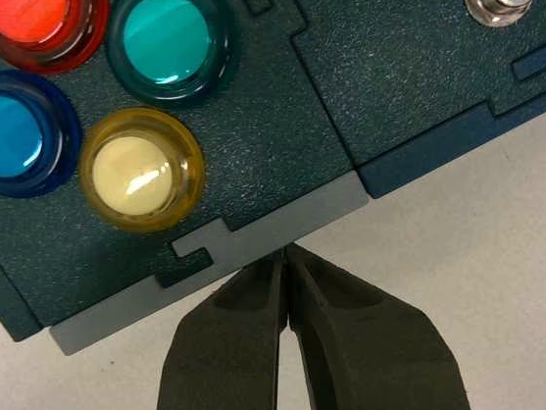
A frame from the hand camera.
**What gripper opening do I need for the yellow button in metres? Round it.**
0.03

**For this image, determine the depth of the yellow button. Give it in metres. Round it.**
0.11

